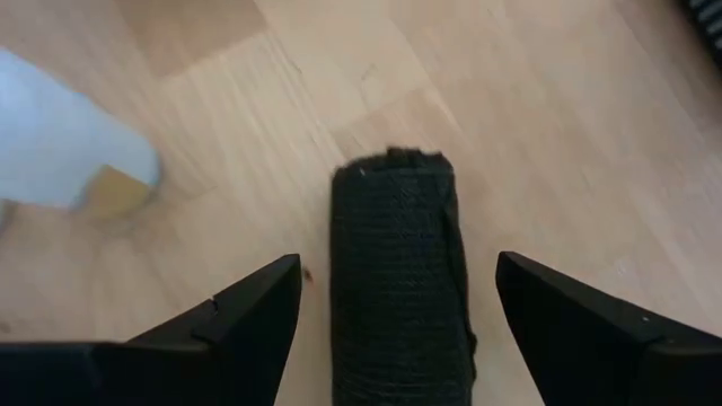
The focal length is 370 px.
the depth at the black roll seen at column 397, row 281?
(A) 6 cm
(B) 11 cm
(B)
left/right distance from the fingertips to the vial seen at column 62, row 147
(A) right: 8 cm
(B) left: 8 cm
(B)
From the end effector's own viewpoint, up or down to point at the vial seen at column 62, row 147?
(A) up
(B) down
(A)
